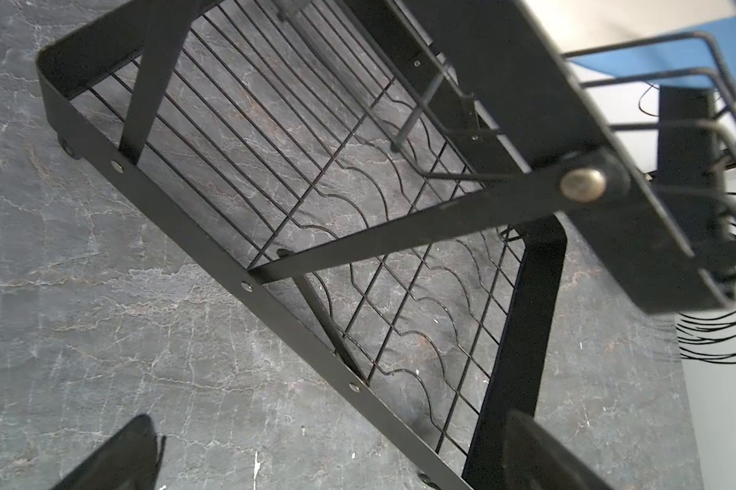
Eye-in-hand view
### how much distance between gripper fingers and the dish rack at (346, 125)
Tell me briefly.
The straight-line distance between the gripper tips and the dish rack at (346, 125) is 302 mm.

